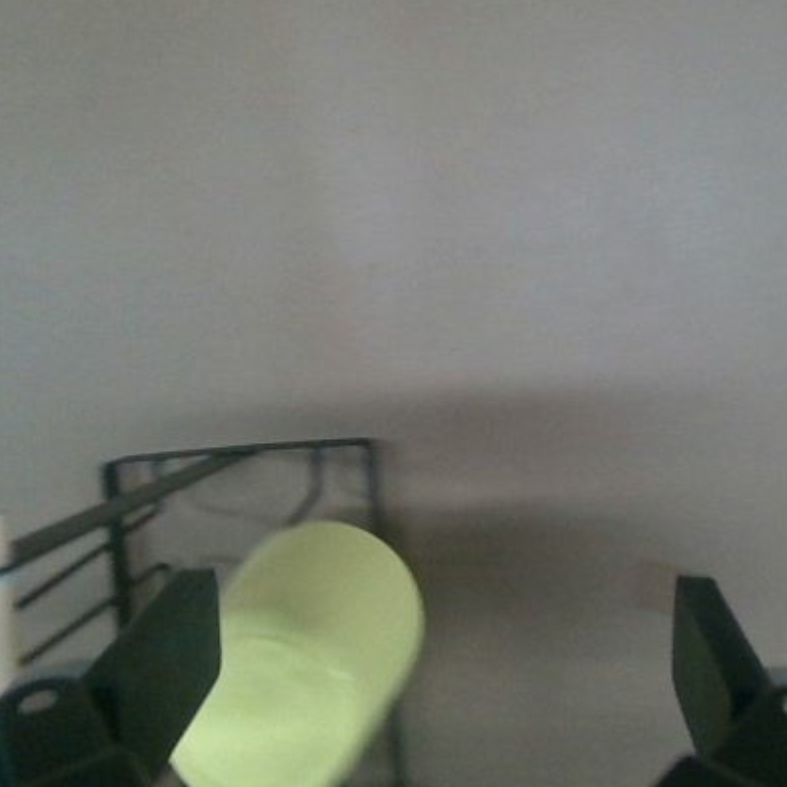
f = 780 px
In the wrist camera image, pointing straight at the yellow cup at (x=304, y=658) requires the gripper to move down.
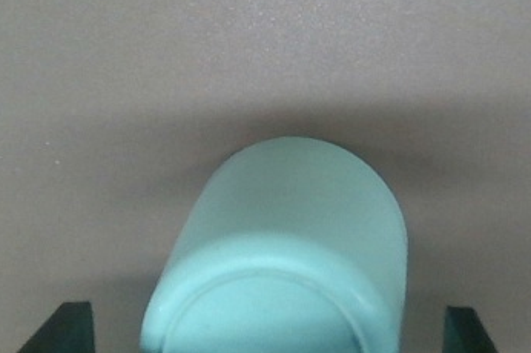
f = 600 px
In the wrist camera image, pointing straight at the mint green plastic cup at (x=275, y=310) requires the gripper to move up.
